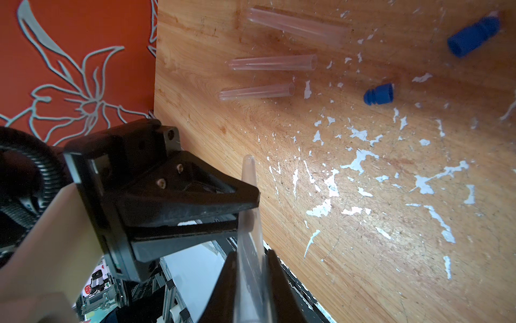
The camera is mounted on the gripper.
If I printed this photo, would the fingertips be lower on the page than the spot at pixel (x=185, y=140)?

yes

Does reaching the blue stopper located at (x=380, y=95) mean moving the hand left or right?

right

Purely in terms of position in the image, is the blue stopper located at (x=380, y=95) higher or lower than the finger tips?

higher

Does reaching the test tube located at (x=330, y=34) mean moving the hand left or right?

right

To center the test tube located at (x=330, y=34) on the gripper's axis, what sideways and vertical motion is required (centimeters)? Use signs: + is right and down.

[8.2, -11.2]

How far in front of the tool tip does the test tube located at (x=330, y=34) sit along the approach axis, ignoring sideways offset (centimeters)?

16.7

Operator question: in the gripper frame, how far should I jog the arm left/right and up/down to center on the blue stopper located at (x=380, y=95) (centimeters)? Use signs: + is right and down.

[11.3, -6.2]

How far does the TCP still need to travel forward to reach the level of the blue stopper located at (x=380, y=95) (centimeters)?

10.5

